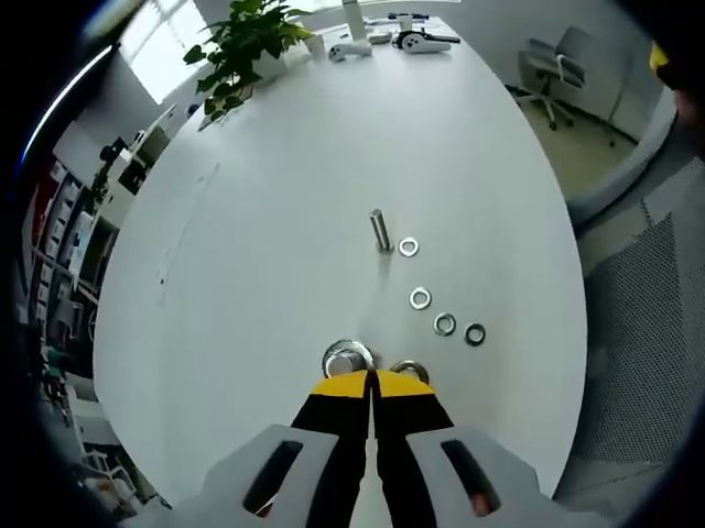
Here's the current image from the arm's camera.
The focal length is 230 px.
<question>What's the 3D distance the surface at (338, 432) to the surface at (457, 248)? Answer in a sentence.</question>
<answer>The 3D distance between the surface at (338, 432) and the surface at (457, 248) comes to 19.2 centimetres.</answer>
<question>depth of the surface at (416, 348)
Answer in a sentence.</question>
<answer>The distance between the camera and the surface at (416, 348) comes out to 18.6 centimetres.</answer>
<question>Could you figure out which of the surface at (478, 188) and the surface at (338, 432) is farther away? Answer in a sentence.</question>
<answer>Of the two, the surface at (478, 188) and the surface at (338, 432), the farther is the surface at (478, 188).</answer>
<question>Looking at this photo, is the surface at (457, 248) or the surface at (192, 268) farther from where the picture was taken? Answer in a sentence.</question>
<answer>Of the surface at (457, 248) and the surface at (192, 268), the one farther from the camera is the surface at (192, 268).</answer>
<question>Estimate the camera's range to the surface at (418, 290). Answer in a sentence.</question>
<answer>The range from the camera to the surface at (418, 290) is 20.4 centimetres.</answer>
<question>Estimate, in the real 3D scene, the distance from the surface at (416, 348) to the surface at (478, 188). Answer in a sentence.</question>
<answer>The segment joining the surface at (416, 348) and the surface at (478, 188) has a length of 18.3 centimetres.</answer>
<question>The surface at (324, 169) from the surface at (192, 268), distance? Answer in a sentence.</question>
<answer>The surface at (324, 169) and the surface at (192, 268) are 24.4 centimetres apart.</answer>
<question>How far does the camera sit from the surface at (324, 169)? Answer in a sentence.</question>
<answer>Measured from the camera, the surface at (324, 169) is 28.4 centimetres away.</answer>
